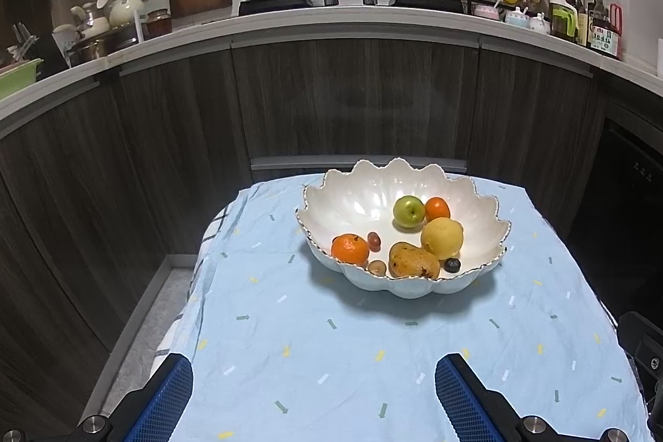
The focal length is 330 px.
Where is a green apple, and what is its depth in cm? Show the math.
Location: (408, 213)
Endpoints: (409, 195), (409, 228)
Apparent size = 228 - 195 = 33 px
Real size ≈ 4.7 cm
Depth = focal length * real size / apparent size = 330 * 4.7 / 33 = 47.0 cm
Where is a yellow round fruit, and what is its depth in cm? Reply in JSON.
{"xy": [441, 234], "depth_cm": 39.5}
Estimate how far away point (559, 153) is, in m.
0.701
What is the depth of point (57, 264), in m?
0.602
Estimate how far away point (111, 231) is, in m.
0.810
